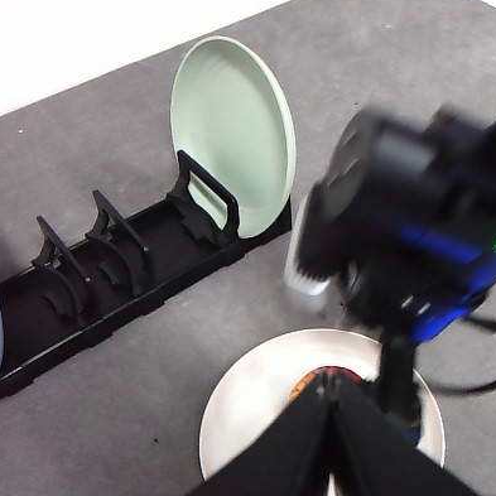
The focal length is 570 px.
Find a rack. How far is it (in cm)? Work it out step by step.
Position in the image: (139, 248)
Opposite edges: (38, 217), (109, 336)
Size in pixels = √((109 - 38)² + (336 - 217)²) = 139 px
Actual size ≈ 13.2 cm
Distance = focal length · actual size / size in pixels = 570 · 13.2 / 139 = 54.1 cm
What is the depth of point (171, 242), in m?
0.63
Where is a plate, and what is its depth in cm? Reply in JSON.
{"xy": [229, 112], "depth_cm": 60.9}
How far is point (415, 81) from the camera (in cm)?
85.5
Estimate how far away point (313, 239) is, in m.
0.30
